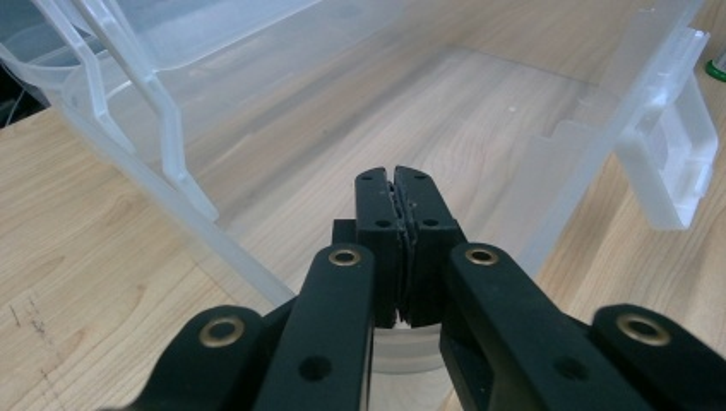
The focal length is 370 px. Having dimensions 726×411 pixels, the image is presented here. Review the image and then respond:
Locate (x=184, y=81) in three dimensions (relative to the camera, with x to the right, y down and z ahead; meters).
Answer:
(-0.162, -0.112, 0.333)

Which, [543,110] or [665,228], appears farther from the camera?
[543,110]

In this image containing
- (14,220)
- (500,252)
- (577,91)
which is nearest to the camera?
(500,252)

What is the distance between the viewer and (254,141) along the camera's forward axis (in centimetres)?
28.0

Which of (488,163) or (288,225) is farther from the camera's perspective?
(488,163)

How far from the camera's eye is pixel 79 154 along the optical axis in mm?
283

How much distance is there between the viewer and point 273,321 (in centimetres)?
6.7

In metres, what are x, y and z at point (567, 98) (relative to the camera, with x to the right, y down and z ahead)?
(0.161, -0.085, 0.292)

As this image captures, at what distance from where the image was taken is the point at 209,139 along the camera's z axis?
28.6 centimetres

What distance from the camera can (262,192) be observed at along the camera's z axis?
0.244 meters

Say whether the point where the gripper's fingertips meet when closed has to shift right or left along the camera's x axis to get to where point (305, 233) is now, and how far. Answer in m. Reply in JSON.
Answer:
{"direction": "left", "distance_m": 0.044}

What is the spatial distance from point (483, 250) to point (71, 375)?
198 millimetres

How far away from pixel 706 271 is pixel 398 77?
0.248 m

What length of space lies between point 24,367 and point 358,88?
0.911 feet

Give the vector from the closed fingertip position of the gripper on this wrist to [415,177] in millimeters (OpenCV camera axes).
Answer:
(7, -11, 8)

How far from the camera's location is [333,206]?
0.232 m

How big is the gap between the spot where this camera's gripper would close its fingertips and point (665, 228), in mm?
117

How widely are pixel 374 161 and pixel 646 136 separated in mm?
157

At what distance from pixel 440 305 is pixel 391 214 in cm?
2.5

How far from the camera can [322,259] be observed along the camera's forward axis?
0.077m

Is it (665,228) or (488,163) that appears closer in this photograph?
(665,228)

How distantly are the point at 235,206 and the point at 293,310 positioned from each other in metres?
0.189

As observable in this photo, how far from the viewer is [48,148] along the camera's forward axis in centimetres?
29.1

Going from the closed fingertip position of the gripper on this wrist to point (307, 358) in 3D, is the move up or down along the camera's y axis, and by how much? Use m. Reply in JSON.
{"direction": "down", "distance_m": 0.020}

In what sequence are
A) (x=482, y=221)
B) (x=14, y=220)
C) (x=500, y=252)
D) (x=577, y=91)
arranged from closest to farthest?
1. (x=500, y=252)
2. (x=482, y=221)
3. (x=14, y=220)
4. (x=577, y=91)

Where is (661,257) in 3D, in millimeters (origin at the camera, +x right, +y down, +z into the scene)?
(158, 27, 194)

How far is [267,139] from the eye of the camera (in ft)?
0.919
